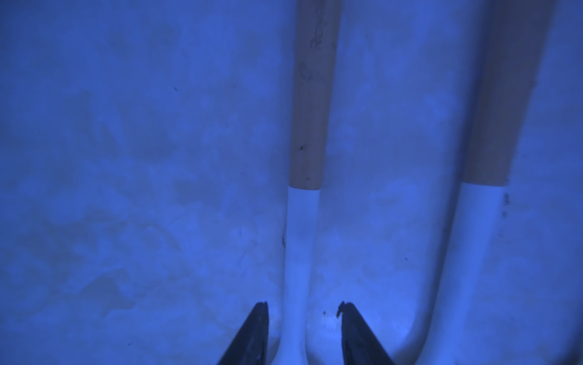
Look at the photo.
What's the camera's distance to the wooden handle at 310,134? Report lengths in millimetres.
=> Approximately 97 millimeters.
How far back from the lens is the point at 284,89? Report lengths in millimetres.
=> Approximately 105 millimeters.
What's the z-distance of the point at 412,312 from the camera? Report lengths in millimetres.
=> Approximately 122 millimeters.
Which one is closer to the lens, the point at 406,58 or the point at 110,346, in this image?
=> The point at 406,58.
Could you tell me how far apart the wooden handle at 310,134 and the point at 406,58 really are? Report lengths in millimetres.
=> Approximately 57 millimeters.
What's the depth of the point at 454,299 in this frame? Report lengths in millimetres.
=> Approximately 116 millimeters.
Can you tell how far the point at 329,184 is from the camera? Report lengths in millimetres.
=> Approximately 113 millimeters.
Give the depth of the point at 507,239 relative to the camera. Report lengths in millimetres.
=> Approximately 110 millimeters.
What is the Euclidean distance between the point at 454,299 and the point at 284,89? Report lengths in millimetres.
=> Approximately 144 millimeters.
